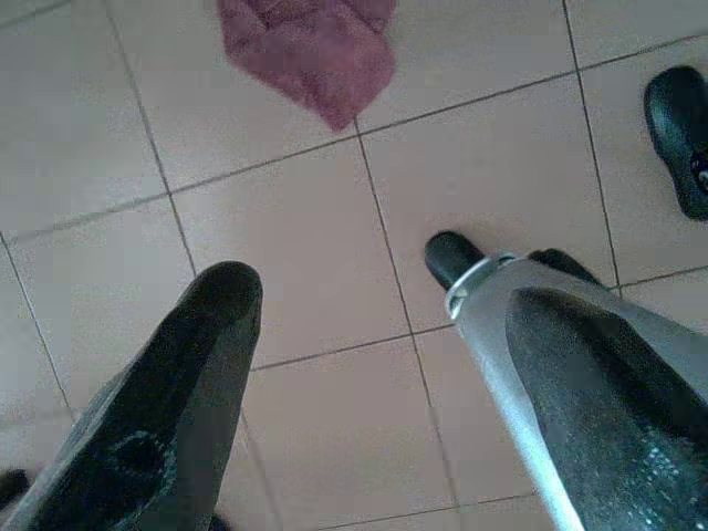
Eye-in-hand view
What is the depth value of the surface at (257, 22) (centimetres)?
58.9 centimetres.

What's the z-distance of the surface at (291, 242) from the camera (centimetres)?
65.6 centimetres.

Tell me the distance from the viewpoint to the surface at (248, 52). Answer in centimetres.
60.1 centimetres.

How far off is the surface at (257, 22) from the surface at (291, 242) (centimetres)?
29.6 centimetres.

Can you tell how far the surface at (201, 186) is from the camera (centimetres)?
65.5 centimetres.

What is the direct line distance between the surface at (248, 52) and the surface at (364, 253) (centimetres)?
31.5 centimetres.

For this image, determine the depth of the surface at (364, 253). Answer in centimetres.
64.8 centimetres.

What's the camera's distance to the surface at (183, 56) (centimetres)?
61.8 centimetres.

